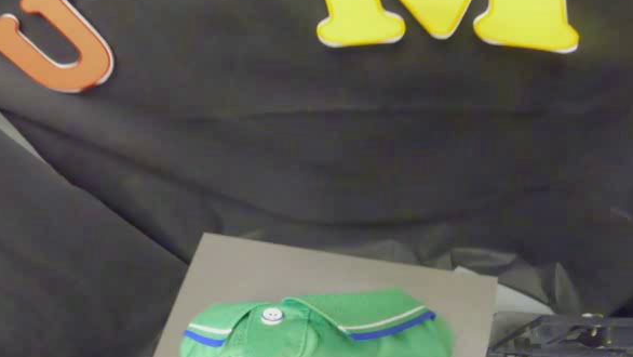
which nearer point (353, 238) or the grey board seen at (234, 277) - the grey board seen at (234, 277)
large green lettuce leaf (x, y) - not in this picture
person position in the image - not visible
